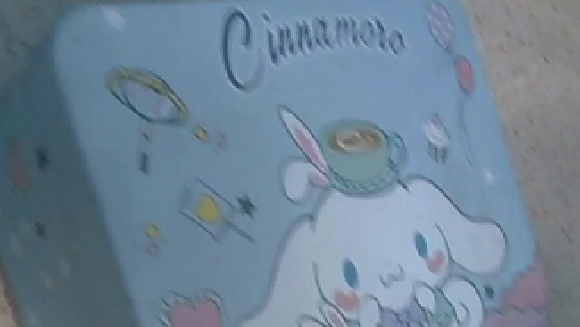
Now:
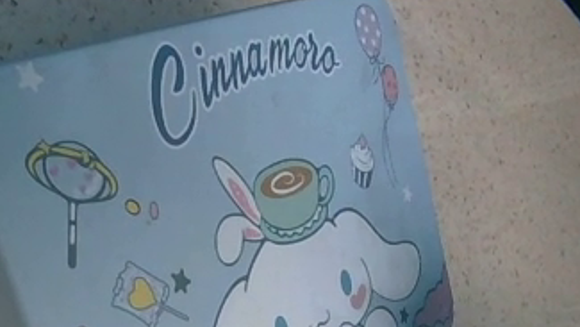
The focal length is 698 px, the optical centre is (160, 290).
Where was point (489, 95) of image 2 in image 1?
[570, 47]
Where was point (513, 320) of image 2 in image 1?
out of view
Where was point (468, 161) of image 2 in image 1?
[553, 115]
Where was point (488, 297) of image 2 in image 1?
out of view
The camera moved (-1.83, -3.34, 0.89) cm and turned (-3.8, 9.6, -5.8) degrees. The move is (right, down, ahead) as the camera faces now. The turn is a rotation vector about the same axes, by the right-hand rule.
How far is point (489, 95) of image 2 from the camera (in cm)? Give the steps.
Match in image 1: (570, 47)
Lens distortion: too large to triangulate
Depth by eye ≈ 48.3 cm
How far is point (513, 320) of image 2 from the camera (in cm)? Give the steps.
Match in image 1: out of view, so can't triangulate
Depth by eye ≈ 49.4 cm
